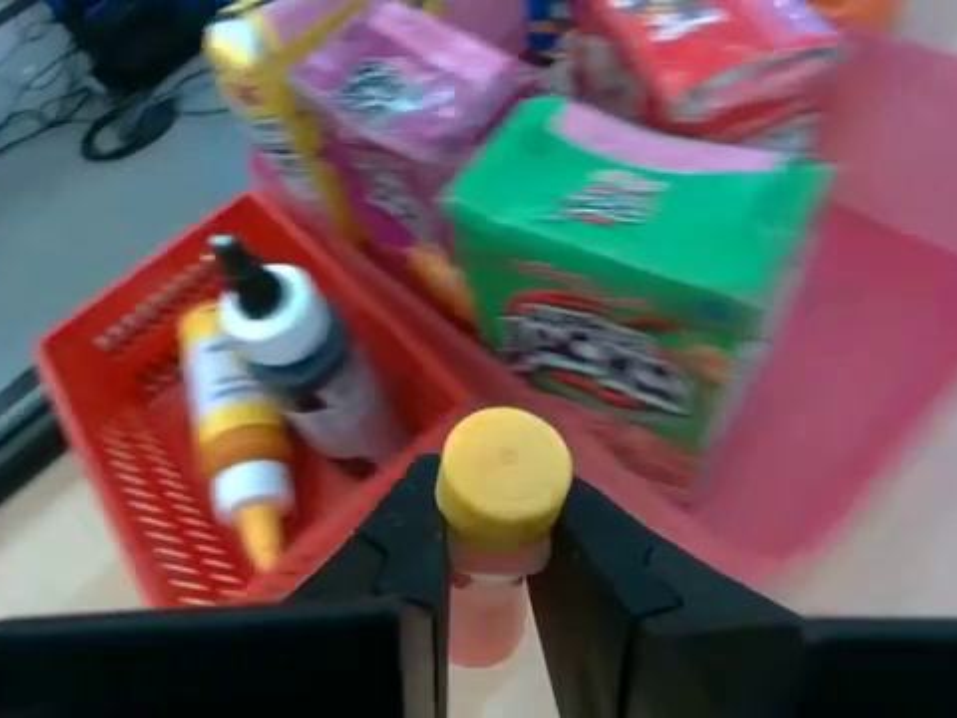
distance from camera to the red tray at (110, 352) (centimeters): 27.1
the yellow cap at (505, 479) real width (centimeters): 1.5
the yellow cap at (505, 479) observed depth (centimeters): 7.7
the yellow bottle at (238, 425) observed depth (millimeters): 238
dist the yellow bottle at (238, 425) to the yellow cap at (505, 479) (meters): 0.179
